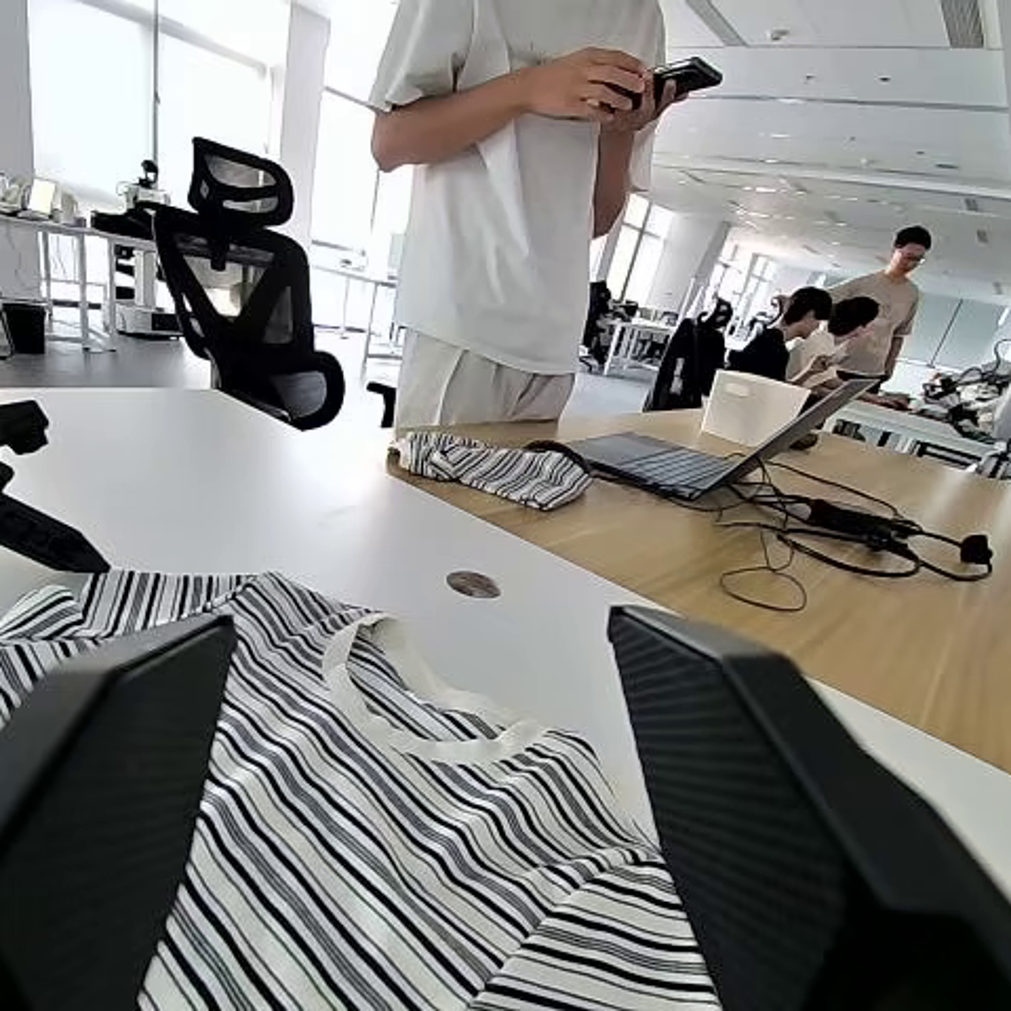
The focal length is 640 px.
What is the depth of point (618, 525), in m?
0.680
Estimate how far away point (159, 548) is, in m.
0.457
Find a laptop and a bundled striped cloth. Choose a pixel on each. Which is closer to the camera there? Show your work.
Laptop: pixel (664, 462), depth: about 91.0 cm
Bundled striped cloth: pixel (496, 470), depth: about 72.9 cm
Compare the depths: 72.9 < 91.0
Closer to the camera: bundled striped cloth
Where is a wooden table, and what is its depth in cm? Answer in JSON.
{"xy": [959, 635], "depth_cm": 56.7}
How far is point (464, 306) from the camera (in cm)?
95.7
